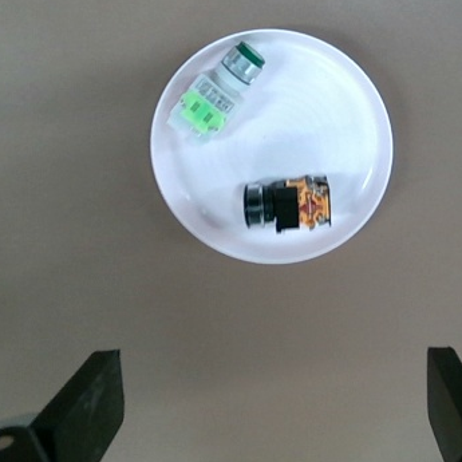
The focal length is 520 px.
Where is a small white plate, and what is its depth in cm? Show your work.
Location: (312, 117)
Endpoints: (151, 146), (391, 146)
Size in the image = 391 - 151 = 240 px
True size ≈ 18.4 cm
Distance from the camera = focal length × true size / size in the image = 520 × 18.4 / 240 = 39.9 cm
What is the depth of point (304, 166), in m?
0.418
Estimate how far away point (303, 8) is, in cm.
38.2
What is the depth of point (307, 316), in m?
0.460
